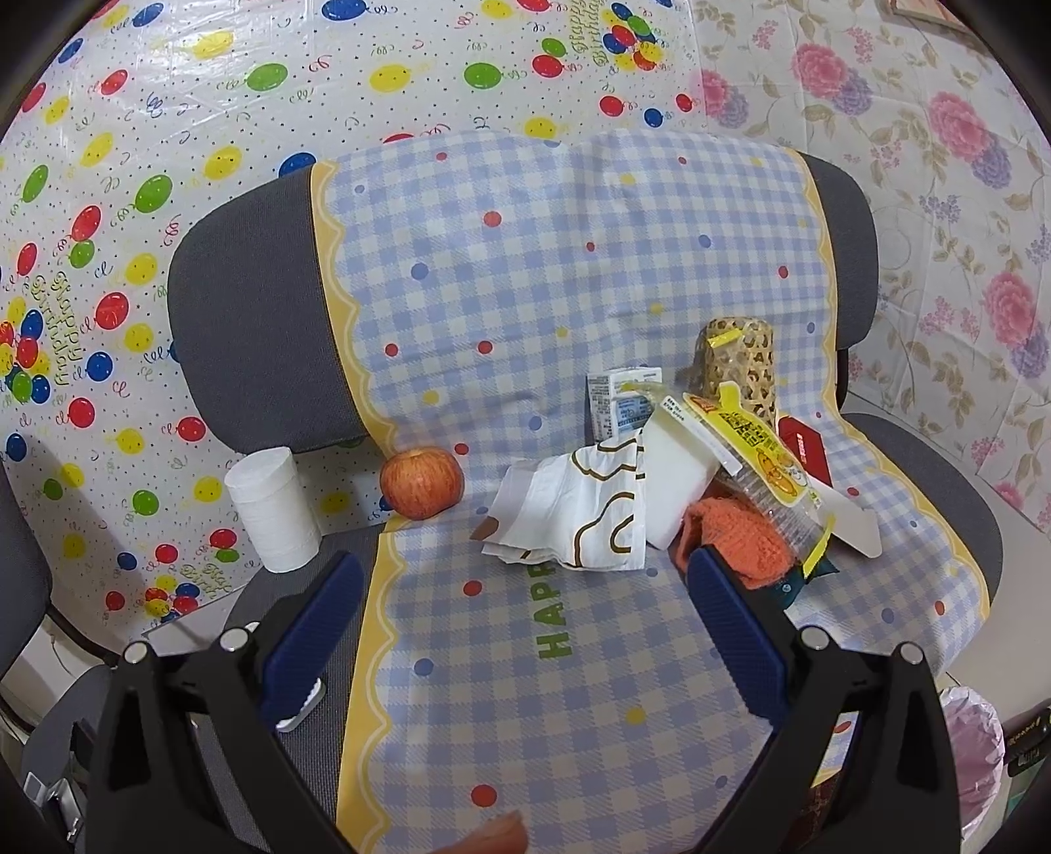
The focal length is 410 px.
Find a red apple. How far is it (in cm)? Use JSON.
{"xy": [422, 483], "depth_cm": 37.1}
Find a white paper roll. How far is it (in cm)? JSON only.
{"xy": [273, 510], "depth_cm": 31.4}
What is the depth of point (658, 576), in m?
0.28
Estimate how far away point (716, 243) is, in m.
0.36
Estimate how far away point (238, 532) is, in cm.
48.7
